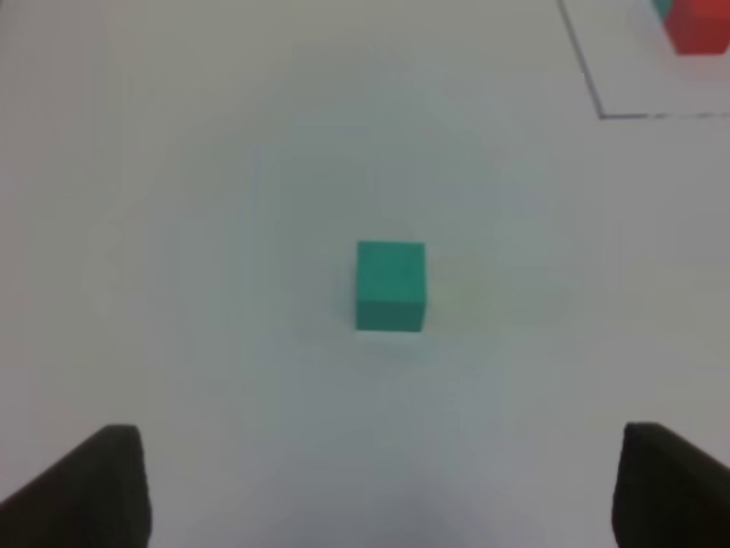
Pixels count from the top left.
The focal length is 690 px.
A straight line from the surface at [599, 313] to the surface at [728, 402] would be 8 cm long.
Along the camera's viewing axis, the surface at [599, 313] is 41 cm out.
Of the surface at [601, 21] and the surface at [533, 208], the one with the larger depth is the surface at [601, 21].
